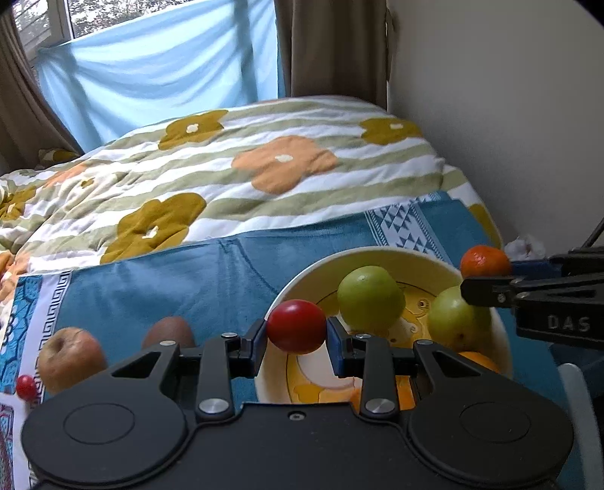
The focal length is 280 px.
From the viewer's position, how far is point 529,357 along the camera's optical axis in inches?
7.14

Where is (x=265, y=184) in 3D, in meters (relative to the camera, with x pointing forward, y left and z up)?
(0.676, 0.080, 0.192)

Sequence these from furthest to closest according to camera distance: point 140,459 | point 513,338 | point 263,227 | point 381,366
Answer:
point 263,227
point 513,338
point 381,366
point 140,459

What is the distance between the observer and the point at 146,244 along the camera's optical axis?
580mm

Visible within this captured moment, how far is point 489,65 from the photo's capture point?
1.737ft

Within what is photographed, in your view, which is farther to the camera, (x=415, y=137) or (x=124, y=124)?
(x=124, y=124)

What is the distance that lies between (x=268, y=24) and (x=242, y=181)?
0.99 meters

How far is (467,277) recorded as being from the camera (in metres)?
0.16

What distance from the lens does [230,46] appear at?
1.04 metres

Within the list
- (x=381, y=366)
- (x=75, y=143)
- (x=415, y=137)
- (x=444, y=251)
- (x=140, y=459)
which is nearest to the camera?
(x=140, y=459)

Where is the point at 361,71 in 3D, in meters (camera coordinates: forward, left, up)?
(1.100, -0.306, 0.910)

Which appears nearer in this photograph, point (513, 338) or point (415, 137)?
point (513, 338)

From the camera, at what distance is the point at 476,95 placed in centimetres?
64.0

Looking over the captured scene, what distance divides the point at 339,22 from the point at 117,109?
1.16m

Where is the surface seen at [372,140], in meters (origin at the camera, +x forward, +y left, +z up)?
(0.788, -0.228, 0.371)

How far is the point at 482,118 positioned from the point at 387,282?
2.741ft

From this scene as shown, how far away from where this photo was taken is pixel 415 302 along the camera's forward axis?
233mm

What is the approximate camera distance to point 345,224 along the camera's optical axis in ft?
1.01

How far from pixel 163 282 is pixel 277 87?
1356mm

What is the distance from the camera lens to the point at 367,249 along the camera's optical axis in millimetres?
238

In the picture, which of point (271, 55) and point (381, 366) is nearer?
point (381, 366)

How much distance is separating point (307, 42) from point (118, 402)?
1348 millimetres

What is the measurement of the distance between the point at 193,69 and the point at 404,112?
1.02 metres
